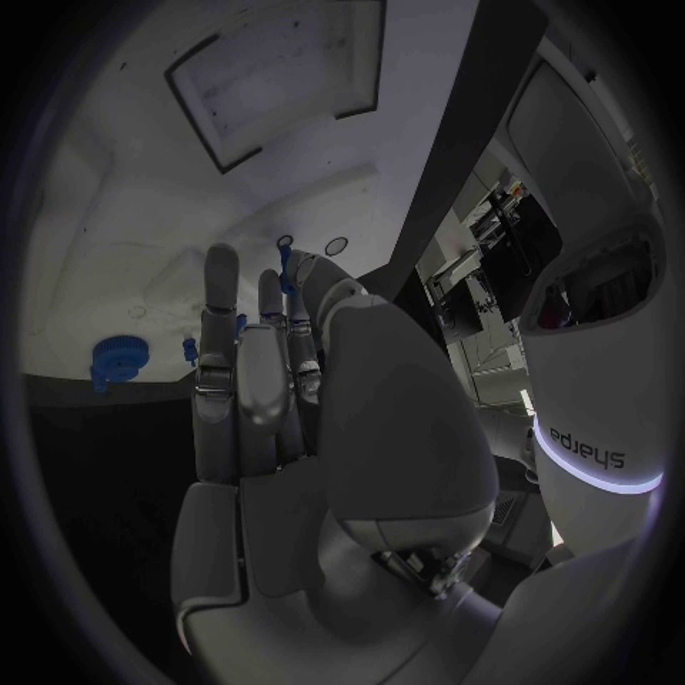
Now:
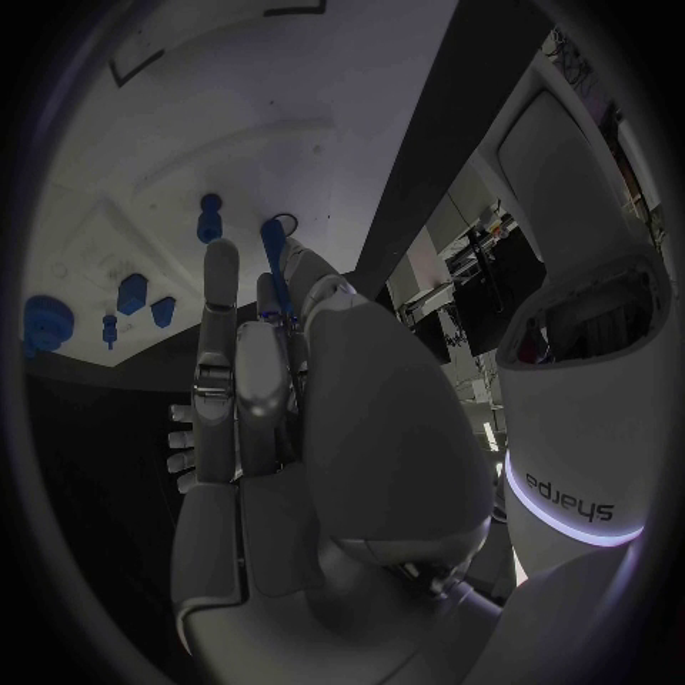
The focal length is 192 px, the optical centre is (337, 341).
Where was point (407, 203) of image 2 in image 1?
[431, 204]
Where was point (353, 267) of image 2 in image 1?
[387, 261]
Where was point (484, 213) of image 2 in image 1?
[503, 175]
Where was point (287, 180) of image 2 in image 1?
[341, 215]
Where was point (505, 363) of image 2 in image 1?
[527, 330]
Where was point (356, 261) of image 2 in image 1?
[389, 257]
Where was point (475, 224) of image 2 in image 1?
[496, 188]
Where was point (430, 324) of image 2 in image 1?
[460, 292]
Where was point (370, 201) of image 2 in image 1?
[401, 211]
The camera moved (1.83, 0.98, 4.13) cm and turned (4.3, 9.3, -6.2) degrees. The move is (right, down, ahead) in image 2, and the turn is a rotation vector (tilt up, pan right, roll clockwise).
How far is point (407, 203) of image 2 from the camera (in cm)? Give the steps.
Same point in image 1: (431, 204)
Lens distortion: too large to triangulate
Depth by eye ≈ 16.3 cm
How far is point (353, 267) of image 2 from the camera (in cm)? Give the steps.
Same point in image 1: (387, 261)
Lens distortion: too large to triangulate
Depth by eye ≈ 24.5 cm
